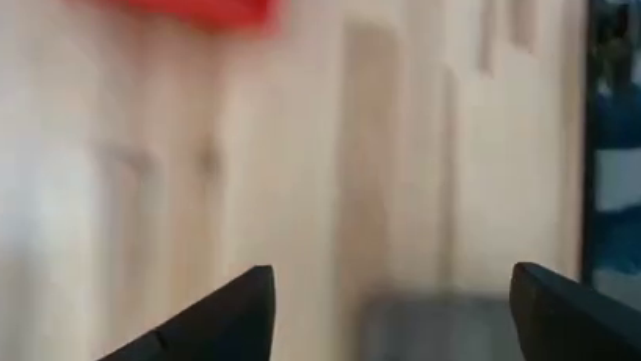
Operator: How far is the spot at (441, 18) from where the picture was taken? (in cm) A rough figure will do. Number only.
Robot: 43
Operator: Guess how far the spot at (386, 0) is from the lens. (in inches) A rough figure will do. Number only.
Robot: 16
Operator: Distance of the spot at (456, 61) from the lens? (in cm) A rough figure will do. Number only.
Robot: 43
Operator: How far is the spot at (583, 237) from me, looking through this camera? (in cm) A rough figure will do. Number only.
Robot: 45
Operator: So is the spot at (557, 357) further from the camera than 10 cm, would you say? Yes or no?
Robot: no
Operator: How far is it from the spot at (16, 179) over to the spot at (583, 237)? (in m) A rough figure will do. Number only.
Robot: 0.46
